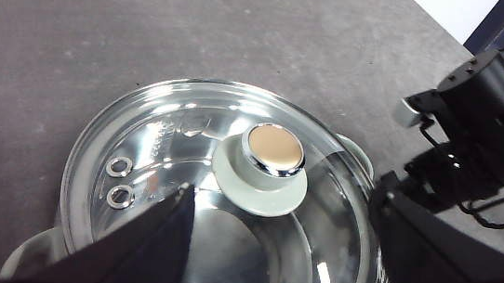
Q: Suppose someone pokes the pot handle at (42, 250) so it slides right in the picture; does it go away from the centre or toward the centre of the frame?
A: toward the centre
Q: Pushing it toward the image centre, which direction does the pot handle go: left or right?
A: right
Q: Would `dist(the lid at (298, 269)) < dist(the pot handle)` evaluate to true, with dist measured from the camera?
A: no
